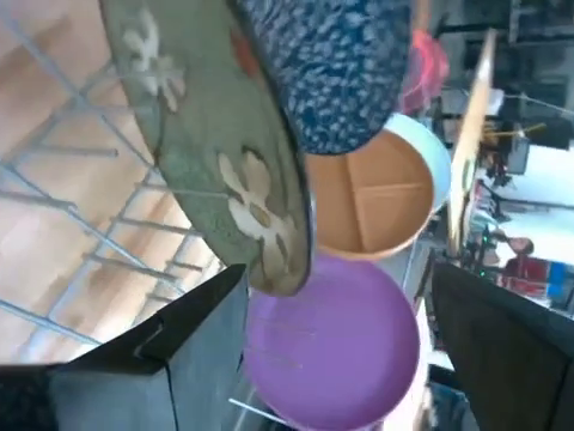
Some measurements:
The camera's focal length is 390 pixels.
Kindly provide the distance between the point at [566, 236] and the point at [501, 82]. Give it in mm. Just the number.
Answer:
1775
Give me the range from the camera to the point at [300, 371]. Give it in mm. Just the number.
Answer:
425
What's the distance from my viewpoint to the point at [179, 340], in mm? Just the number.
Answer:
66
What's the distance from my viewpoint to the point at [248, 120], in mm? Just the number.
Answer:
195
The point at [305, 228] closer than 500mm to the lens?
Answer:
Yes.
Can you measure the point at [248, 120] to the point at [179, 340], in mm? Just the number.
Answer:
146
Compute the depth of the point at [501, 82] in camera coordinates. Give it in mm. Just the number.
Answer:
4002
